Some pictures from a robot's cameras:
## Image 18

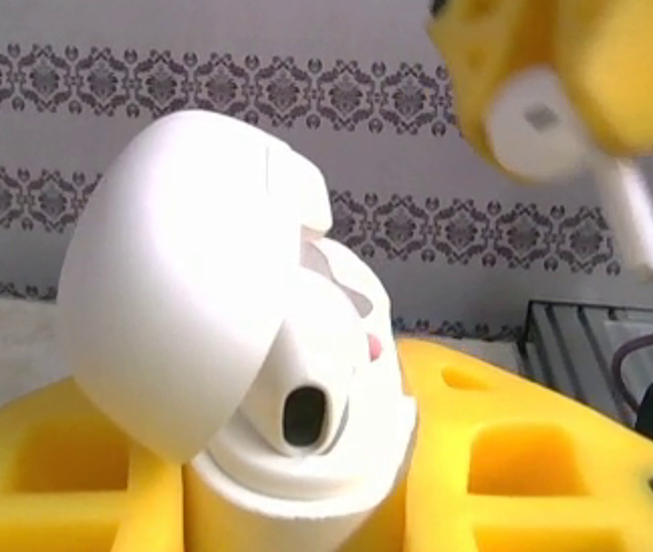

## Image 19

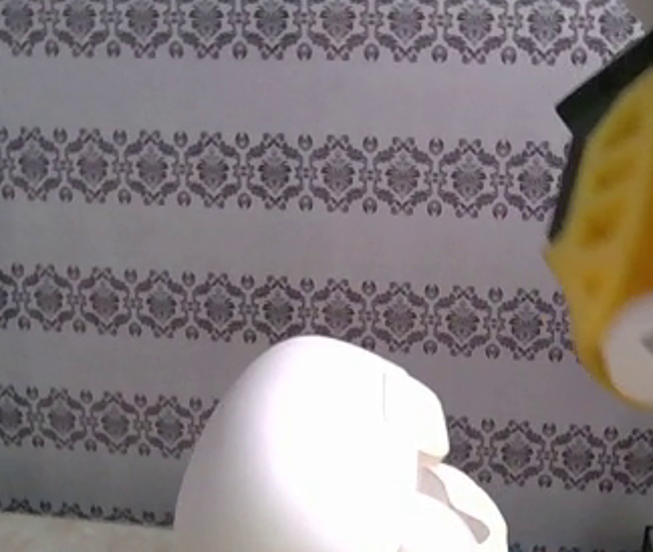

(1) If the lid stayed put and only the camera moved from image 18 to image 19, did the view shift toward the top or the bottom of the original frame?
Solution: The top
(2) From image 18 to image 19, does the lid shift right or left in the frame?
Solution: Right
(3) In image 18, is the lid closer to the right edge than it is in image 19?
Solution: No
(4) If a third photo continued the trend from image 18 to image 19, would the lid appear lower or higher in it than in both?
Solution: Lower
